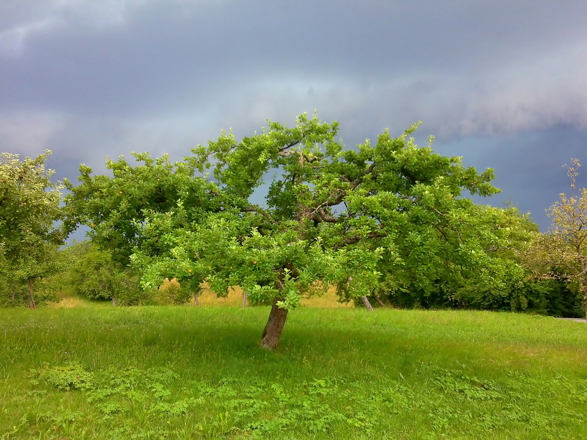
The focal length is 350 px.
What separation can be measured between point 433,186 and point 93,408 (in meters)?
11.5

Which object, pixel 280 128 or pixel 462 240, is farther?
pixel 280 128

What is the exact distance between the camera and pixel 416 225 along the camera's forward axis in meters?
11.6

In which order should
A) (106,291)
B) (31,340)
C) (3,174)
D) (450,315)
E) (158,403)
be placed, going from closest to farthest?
(158,403) → (3,174) → (31,340) → (450,315) → (106,291)

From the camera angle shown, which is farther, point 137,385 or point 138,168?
point 138,168

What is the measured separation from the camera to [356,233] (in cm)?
1145

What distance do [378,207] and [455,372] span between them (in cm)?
685

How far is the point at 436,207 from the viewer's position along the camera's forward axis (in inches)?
464

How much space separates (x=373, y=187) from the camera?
13.0 m

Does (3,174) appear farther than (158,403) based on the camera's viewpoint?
Yes

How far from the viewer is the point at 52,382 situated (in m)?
9.70

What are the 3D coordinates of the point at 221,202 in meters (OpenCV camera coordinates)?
(-2.65, -0.66, 13.12)

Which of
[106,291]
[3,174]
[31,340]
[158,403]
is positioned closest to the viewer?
[158,403]

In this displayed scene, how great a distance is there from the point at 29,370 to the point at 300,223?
31.4 ft

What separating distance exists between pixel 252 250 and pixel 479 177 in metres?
9.45

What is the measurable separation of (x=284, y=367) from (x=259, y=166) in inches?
294

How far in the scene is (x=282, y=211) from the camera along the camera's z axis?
15.3m

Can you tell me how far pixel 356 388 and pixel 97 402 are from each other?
282 inches

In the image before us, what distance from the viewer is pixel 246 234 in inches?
457

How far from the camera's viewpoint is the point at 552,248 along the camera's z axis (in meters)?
21.7

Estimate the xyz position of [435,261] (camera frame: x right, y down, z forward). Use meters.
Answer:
(4.98, 1.46, 12.41)

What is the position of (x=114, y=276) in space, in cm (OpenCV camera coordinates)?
(-2286, 720, 4519)

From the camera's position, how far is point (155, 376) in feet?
34.6
